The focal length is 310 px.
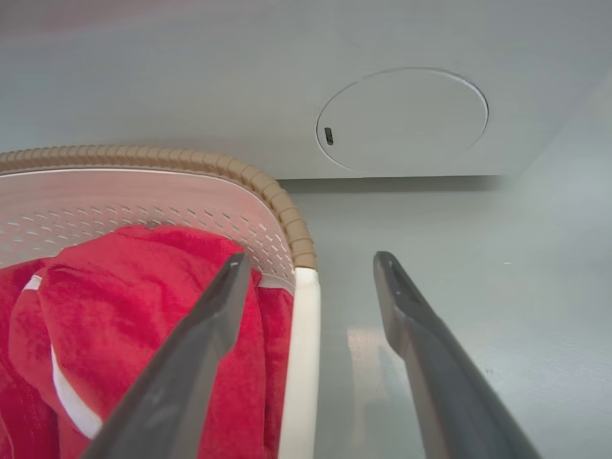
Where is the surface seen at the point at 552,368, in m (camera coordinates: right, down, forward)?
(0.176, 0.099, 0.206)

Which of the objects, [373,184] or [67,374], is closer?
[67,374]

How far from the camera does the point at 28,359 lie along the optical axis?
16.7 centimetres

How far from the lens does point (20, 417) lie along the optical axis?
6.16 inches

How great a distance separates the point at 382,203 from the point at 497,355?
0.156m

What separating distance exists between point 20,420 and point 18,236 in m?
0.134

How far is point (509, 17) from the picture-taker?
5.43 inches

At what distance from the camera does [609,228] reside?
9.33 inches

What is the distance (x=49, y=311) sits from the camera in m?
0.174

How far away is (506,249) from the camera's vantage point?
25.0 cm

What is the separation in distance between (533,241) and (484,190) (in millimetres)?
60

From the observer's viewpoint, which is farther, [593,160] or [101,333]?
[593,160]

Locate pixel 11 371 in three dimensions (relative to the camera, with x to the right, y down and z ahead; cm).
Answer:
(-16.2, 7.8, 16.9)

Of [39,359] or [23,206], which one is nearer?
[39,359]

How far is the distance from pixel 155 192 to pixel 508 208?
27.6 cm

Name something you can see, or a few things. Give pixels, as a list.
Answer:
- round cover (402,122)

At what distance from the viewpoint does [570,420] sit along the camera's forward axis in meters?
0.190

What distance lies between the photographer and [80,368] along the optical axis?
160mm
